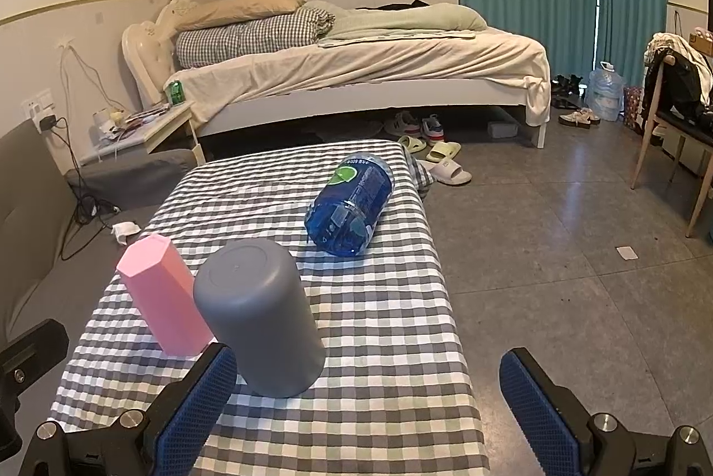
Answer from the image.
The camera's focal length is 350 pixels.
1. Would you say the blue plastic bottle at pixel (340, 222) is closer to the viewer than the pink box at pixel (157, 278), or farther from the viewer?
Farther
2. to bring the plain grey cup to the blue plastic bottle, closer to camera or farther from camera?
Farther
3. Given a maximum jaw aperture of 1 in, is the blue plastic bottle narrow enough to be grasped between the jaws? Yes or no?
No
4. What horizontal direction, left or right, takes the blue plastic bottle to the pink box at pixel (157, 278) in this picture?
Left
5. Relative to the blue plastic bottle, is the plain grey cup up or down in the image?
Down
